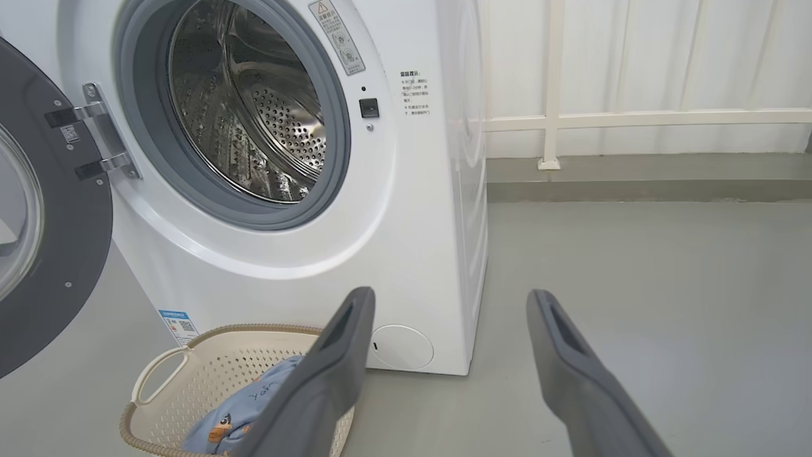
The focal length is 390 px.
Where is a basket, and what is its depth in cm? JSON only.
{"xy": [231, 355], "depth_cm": 64.5}
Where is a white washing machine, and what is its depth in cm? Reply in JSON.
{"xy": [339, 139], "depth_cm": 47.8}
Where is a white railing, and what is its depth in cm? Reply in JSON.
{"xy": [552, 121], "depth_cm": 119.1}
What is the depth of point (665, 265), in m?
0.86
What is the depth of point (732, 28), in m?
1.03
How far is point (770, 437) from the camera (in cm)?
50.2
